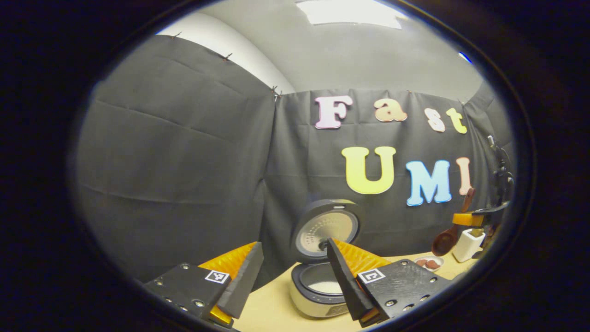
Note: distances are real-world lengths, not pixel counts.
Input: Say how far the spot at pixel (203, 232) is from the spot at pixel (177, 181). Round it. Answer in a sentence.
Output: distance from the spot at pixel (203, 232) to the spot at pixel (177, 181) is roughly 32 cm
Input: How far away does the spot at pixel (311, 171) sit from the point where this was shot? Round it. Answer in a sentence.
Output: From the lens, the spot at pixel (311, 171) is about 99 cm away.
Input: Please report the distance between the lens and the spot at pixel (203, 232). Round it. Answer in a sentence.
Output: The camera sees the spot at pixel (203, 232) at a depth of 59 cm.
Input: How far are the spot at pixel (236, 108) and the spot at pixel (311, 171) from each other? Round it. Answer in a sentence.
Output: The direct distance between the spot at pixel (236, 108) and the spot at pixel (311, 171) works out to 73 cm.
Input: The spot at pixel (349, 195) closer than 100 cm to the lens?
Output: yes
